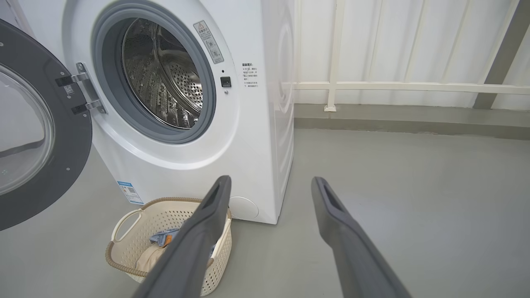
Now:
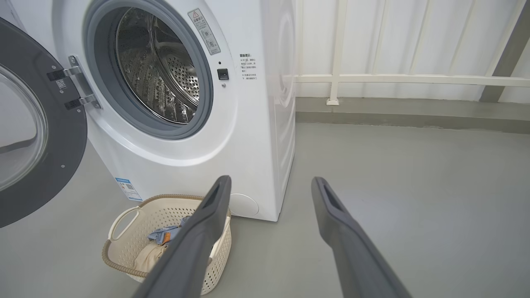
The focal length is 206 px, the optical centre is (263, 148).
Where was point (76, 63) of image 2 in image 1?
[83, 70]
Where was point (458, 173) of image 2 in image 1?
[452, 177]
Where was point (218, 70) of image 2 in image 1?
[221, 78]
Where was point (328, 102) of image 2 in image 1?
[325, 108]
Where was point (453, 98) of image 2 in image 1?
[447, 105]
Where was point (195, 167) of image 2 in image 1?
[196, 171]
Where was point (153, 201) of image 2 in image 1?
[155, 204]
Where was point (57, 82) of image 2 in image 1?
[65, 87]
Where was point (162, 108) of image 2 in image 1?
[164, 114]
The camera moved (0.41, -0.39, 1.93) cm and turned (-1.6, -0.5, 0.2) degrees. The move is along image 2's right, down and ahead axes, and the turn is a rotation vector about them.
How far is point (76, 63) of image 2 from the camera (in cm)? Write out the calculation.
Match in image 1: (83, 70)
Lens distortion: too large to triangulate
Depth by eye: about 48.1 cm
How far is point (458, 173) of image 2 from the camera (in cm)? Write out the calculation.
Match in image 1: (452, 177)
Lens distortion: too large to triangulate
Depth by eye: about 72.3 cm
